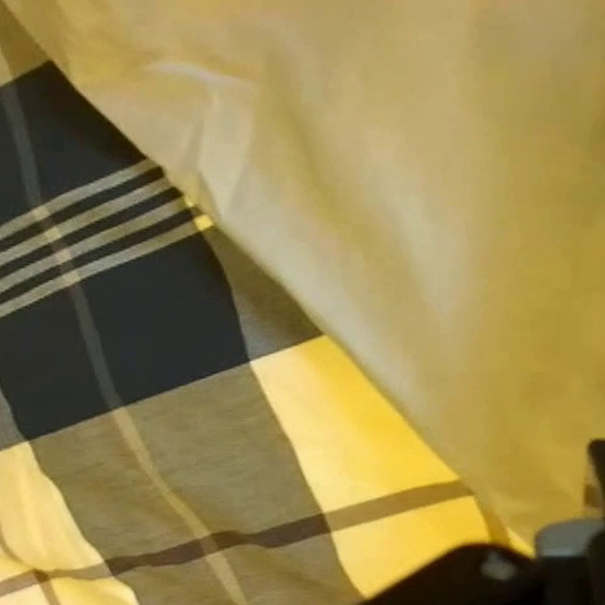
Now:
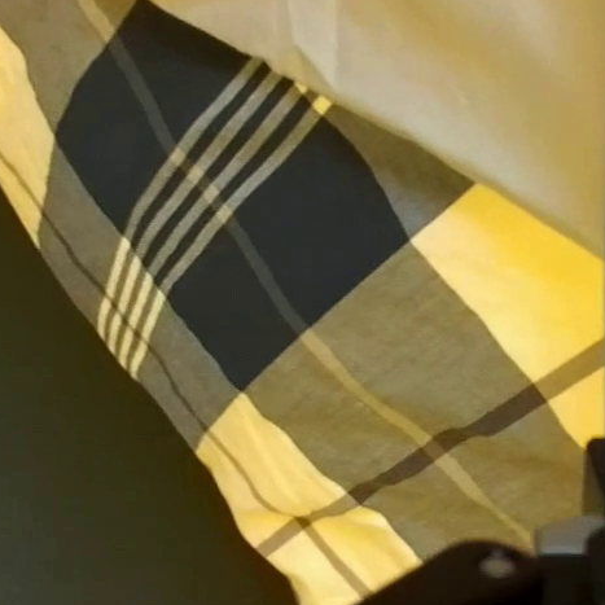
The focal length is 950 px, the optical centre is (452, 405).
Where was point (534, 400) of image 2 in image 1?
[319, 528]
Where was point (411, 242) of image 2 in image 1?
[249, 364]
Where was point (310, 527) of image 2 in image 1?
[47, 584]
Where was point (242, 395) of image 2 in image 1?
[26, 444]
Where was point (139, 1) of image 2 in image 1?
[47, 67]
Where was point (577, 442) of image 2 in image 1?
[347, 572]
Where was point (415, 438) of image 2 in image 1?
[193, 530]
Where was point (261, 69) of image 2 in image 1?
[154, 171]
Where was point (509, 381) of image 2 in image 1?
[302, 506]
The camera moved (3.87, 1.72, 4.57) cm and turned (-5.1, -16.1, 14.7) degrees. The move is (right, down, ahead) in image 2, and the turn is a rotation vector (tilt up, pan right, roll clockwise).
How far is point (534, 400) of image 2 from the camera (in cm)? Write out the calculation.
In image 1: (319, 528)
Lens distortion: small
With the camera's turn undone = (319, 528) rotated by (5.1, 16.1, -14.7) degrees = (610, 439)
Shift in x = 610 - 534 = 76 px
Pixels from centre = 610 - 452 = 158 px
Depth = (focal length · move right - pixels from centre · move ahead) / shift = (950 · 3.87 - 158 · 4.57) / 76 = (3676.5 - 722.06) / 76 = 2954.44 / 76 = 38.9 cm
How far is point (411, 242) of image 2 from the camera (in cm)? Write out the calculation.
In image 1: (249, 364)
Lens distortion: small
With the camera's turn undone = (249, 364) rotated by (5.1, 16.1, -14.7) degrees = (501, 299)
Shift in x = 501 - 411 = 90 px
Pixels from centre = 501 - 452 = 49 px
Depth = (focal length · move right - pixels from centre · move ahead) / shift = (950 · 3.87 - 49 · 4.57) / 90 = (3676.5 - 223.93) / 90 = 3452.57 / 90 = 38.4 cm
